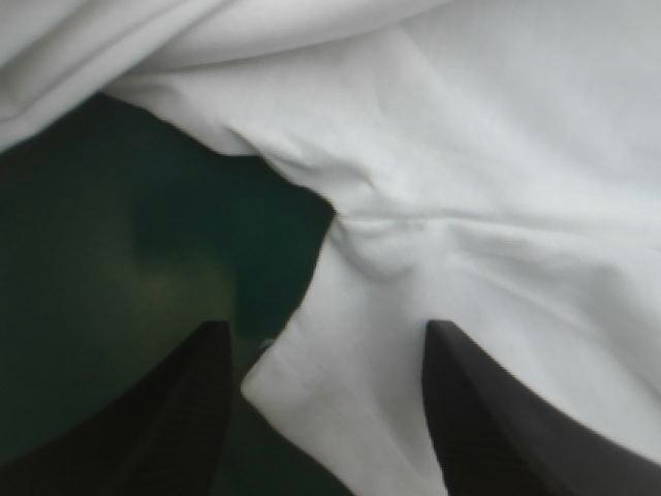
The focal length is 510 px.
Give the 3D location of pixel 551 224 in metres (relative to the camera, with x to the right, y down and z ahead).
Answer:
(0.054, 0.000, 0.123)

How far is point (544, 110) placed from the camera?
0.123 m

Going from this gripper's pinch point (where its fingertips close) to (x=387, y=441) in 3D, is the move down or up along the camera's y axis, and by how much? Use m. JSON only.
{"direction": "down", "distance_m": 0.027}

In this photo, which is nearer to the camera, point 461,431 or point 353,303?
point 461,431

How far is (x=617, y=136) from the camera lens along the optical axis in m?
0.125

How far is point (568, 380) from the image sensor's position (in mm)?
129

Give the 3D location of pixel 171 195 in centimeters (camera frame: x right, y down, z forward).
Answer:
(-3.9, -0.7, 13.0)

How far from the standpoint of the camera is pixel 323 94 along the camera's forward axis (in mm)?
122

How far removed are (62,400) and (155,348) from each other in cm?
2.9

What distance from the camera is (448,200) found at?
0.122 metres

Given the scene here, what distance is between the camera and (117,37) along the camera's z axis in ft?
0.355

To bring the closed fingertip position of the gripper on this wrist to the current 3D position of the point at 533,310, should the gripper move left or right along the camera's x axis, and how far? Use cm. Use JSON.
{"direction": "right", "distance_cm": 5.0}

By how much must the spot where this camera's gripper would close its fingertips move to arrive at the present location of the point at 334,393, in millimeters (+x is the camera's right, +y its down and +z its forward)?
(1, 14, 16)

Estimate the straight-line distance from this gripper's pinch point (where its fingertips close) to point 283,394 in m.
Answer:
0.024

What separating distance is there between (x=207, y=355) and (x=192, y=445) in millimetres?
16

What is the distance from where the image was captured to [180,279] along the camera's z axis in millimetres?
134

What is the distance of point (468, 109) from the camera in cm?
12.3

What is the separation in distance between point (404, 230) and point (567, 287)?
4.3 centimetres

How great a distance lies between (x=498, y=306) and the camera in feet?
0.420

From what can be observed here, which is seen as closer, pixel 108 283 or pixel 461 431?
pixel 461 431

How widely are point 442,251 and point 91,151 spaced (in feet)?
0.294

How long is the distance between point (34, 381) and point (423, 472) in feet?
0.352

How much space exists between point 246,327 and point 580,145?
0.096 meters

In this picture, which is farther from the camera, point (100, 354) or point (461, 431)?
point (100, 354)

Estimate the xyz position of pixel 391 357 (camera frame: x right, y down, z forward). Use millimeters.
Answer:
(17, 34, 130)
